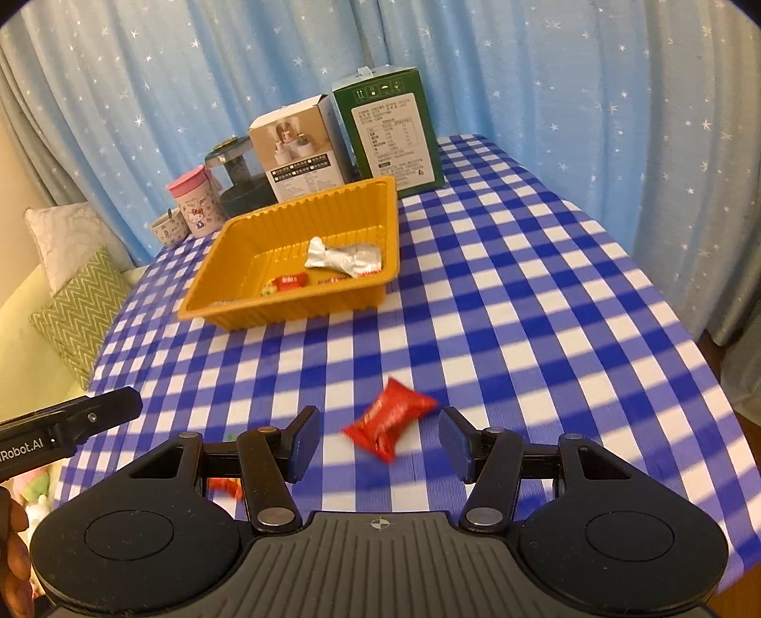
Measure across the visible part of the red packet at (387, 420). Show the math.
Actual size: about 6.1 cm
Opposite edges: (364, 450), (413, 390)
Size in pixels = sqrt((413 - 364)^2 + (450 - 390)^2) = 77 px
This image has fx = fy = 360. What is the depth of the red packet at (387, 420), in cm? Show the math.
Depth = focal length * actual size / size in pixels = 360 * 6.1 / 77 = 28.5 cm
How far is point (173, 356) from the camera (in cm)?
42.9
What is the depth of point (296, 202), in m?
0.475
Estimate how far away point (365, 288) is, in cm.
35.5
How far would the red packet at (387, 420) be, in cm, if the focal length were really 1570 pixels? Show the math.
Depth = focal length * actual size / size in pixels = 1570 * 6.1 / 77 = 124.4 cm
